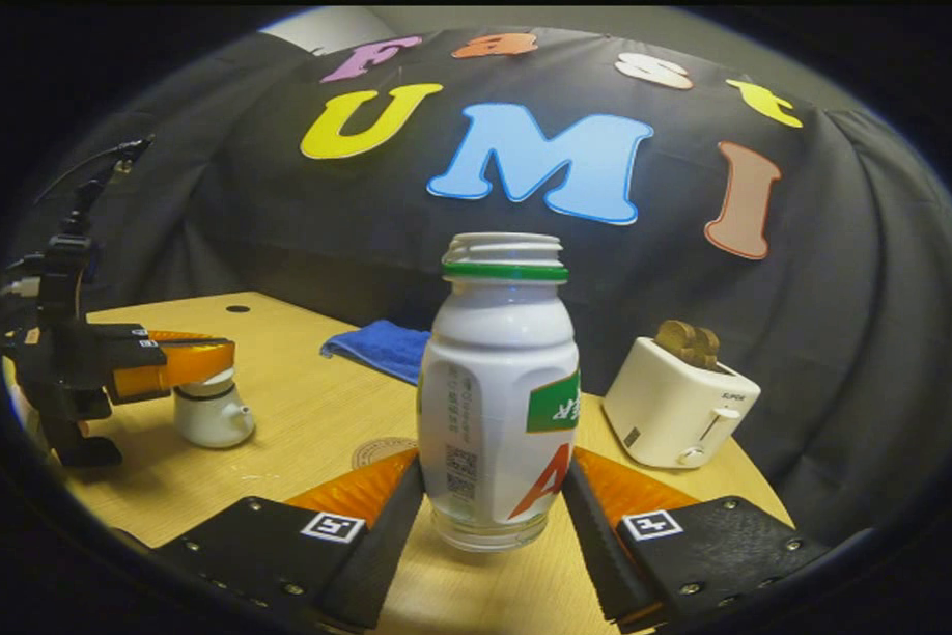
Q: Cutting the print down the middle and keeping only the left piece, would you still have most of the white toaster?
A: no
Q: Shove the white toaster toward the bottle at <500, 368>: does it go right or left in this picture?
A: left
